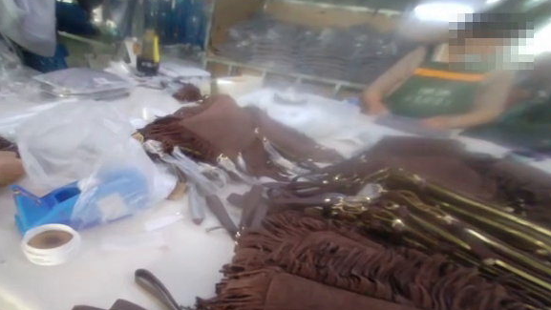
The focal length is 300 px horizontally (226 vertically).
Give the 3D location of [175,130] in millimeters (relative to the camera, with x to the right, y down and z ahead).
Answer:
(-221, -74, 674)

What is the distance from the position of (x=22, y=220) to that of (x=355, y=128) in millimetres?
1230

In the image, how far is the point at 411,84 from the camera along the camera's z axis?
1.830 meters

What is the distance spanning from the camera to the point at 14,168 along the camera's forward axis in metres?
0.447

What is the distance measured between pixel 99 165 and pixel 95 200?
0.074 meters

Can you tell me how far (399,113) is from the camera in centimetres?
182.4

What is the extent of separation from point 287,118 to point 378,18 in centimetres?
230.9

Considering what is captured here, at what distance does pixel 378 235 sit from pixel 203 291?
0.291 meters

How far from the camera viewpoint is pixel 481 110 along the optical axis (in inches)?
71.81

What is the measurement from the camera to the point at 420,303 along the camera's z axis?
1.164 ft

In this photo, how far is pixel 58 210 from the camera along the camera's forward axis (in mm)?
390

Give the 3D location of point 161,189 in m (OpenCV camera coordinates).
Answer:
(-0.207, 0.079, 0.523)

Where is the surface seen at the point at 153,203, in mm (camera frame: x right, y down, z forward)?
(-221, 113, 510)

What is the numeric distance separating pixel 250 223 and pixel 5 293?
39.1 cm

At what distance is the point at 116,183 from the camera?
0.430m

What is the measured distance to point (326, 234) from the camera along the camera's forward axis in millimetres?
437

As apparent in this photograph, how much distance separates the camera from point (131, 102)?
1176mm
